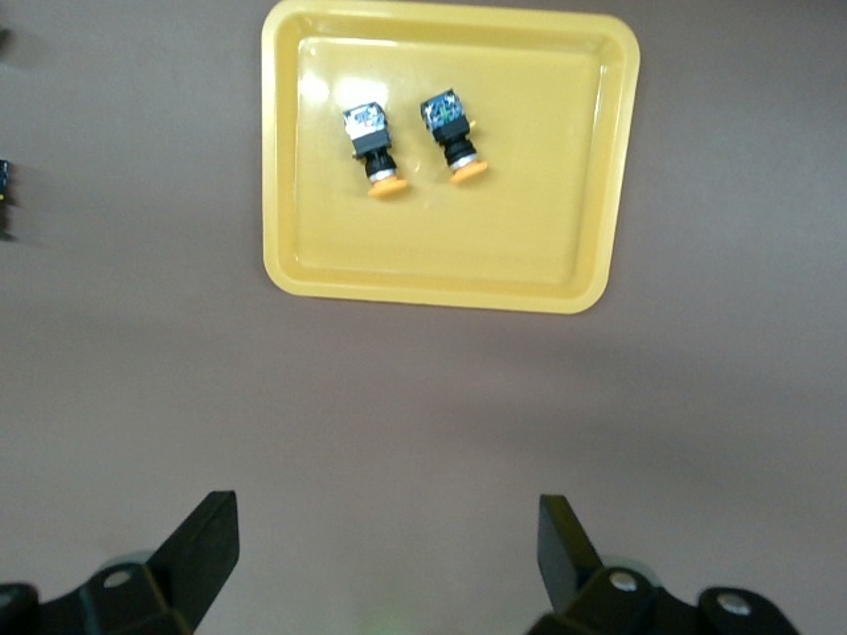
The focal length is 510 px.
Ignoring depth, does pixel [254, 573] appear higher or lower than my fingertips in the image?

lower

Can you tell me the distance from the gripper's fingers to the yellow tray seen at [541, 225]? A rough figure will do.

40 centimeters

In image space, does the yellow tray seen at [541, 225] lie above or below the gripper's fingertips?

above

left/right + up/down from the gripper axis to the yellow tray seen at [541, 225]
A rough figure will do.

right by 13 centimeters / up by 11 centimeters

